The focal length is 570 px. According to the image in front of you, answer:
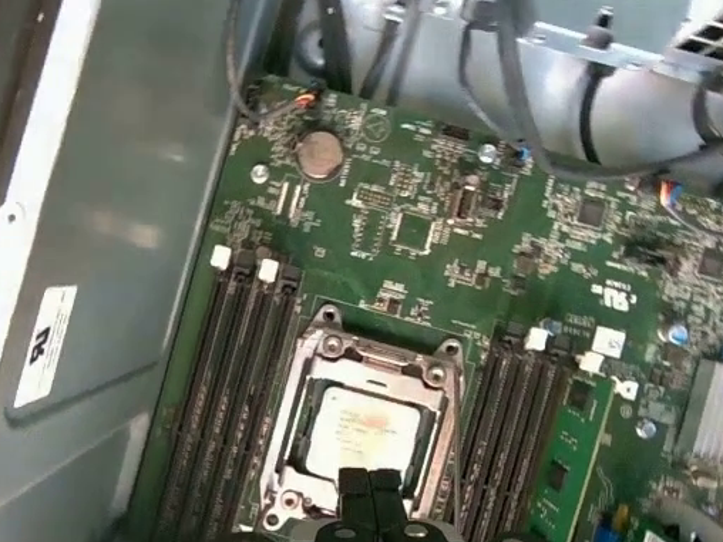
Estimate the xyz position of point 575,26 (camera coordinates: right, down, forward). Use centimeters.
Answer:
(6.4, -7.3, 17.1)

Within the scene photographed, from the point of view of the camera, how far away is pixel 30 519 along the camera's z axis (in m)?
0.162

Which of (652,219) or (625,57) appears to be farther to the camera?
(652,219)

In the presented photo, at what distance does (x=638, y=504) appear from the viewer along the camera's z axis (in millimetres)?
252

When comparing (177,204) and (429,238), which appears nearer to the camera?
(177,204)

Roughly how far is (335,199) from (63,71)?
6.15 inches

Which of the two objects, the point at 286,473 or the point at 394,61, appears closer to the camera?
the point at 286,473

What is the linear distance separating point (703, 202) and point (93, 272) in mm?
251

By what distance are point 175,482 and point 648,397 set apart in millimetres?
213

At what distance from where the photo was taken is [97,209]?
14.4 cm

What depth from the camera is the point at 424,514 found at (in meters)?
0.247

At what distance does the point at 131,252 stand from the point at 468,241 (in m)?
0.142

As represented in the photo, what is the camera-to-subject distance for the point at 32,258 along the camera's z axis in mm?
101

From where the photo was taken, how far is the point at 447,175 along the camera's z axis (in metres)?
0.252

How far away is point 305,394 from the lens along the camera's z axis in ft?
0.804

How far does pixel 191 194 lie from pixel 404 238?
3.64 inches

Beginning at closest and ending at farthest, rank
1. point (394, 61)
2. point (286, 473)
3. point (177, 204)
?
point (177, 204) → point (286, 473) → point (394, 61)

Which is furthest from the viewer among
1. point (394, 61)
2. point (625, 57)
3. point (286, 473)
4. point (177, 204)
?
point (394, 61)

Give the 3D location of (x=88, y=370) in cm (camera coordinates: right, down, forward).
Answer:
(-8.3, 3.0, 16.7)

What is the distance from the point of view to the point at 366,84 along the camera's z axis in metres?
0.263

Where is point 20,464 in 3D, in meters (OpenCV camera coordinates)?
(-0.089, 0.051, 0.143)

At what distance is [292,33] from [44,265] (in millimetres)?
183

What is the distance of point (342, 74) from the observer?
10.29 inches
